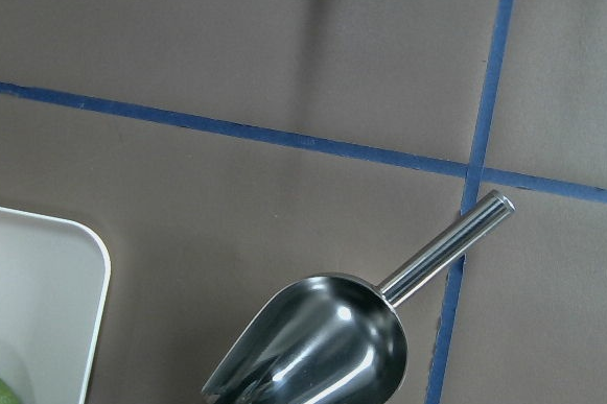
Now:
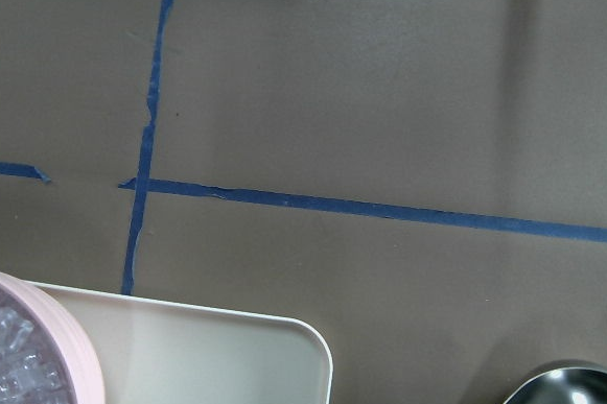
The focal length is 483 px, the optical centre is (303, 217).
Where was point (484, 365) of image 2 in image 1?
[267, 280]
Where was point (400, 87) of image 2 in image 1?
out of view
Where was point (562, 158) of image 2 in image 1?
[361, 79]
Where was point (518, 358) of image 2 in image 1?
[301, 274]
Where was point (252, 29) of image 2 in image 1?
out of view
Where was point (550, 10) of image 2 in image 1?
out of view
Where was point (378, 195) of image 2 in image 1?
[177, 103]
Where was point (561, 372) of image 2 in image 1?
[321, 280]
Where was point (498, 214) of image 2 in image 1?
[295, 130]
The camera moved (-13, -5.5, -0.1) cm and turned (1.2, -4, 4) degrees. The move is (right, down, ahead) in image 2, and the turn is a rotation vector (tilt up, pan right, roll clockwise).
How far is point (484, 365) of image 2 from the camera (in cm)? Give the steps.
In image 1: (267, 280)
Lens distortion: small
Corrected for the turn = (267, 280) rotated by (-1.2, 4, -4) degrees = (306, 291)
Parallax in x = 306 - 484 = -178 px
Pixels from centre = 306 - 303 = 3 px
Depth = (focal length · move right - pixels from centre · move ahead) / parallax = (483 · (-13) - 3 · (-0.1)) / (-178) = (-6279 - (-0.3)) / (-178) = -6278.7 / (-178) = 35.3 cm
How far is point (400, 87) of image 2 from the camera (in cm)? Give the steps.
In image 1: out of view, so can't triangulate
Depth ≈ 36.7 cm
